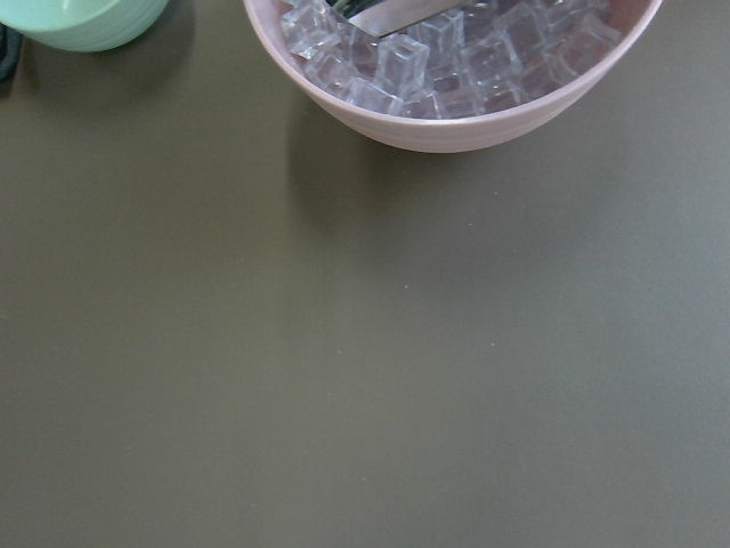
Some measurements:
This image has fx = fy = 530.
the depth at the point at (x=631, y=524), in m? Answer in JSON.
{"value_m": 0.26}

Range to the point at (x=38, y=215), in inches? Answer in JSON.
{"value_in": 14}

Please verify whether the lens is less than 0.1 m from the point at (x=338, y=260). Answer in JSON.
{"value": false}

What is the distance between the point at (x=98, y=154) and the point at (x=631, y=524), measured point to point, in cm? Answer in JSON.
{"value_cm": 39}

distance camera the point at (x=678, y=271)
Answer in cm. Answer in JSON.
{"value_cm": 28}

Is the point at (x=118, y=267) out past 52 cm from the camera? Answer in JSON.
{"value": false}

